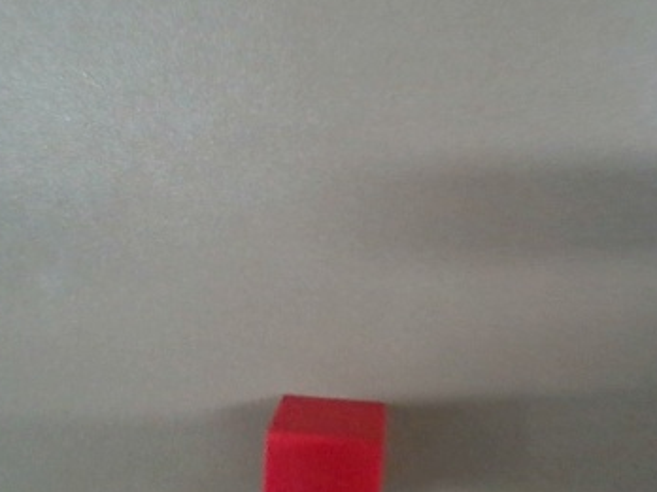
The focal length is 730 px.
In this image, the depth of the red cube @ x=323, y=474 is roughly 0.192 metres.
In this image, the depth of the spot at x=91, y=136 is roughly 0.236 metres.
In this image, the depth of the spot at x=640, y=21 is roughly 0.213 metres.
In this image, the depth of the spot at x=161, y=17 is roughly 0.229 metres.
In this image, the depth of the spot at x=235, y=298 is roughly 0.236 metres.
